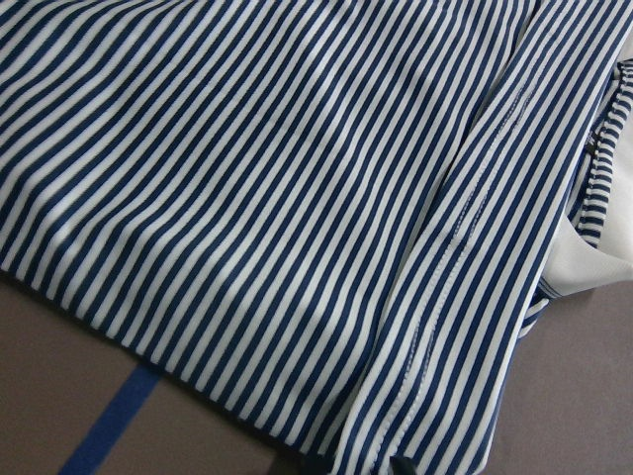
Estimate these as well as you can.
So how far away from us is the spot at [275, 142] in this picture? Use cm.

20.1 centimetres

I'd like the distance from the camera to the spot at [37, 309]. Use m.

0.162 metres

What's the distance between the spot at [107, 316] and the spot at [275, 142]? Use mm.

97 millimetres

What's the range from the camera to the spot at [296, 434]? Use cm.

16.7 centimetres

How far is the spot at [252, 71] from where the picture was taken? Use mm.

210 millimetres

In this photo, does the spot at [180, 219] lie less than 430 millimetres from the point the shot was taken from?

Yes

